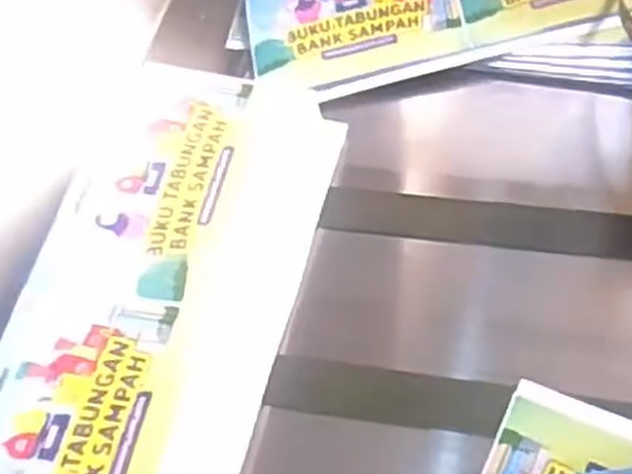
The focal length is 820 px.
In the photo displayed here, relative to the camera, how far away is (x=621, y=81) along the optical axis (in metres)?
0.52

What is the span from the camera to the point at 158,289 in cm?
49.5

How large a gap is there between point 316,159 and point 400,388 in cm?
15.9

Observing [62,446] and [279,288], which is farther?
[279,288]

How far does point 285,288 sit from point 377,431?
0.386ft

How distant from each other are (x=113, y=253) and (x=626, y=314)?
0.31 meters

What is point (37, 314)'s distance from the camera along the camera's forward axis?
1.633ft

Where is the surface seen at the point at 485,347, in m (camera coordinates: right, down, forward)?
(0.103, 0.067, 0.496)

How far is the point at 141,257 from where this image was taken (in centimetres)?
50.5

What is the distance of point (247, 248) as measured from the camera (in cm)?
51.6

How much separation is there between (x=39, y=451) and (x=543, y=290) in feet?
0.94

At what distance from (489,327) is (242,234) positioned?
161 millimetres

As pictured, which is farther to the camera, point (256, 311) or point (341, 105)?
point (341, 105)

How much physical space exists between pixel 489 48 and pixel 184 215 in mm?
233

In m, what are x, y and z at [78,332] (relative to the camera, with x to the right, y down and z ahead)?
(-0.125, 0.050, 0.491)

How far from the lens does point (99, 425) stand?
46.5 centimetres

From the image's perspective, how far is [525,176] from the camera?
0.51 metres

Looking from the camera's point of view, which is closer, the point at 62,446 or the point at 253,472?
the point at 62,446

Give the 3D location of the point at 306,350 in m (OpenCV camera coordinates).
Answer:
(-0.003, 0.068, 0.519)

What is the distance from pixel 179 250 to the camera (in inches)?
19.91

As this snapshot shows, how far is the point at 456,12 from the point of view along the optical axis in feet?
1.88
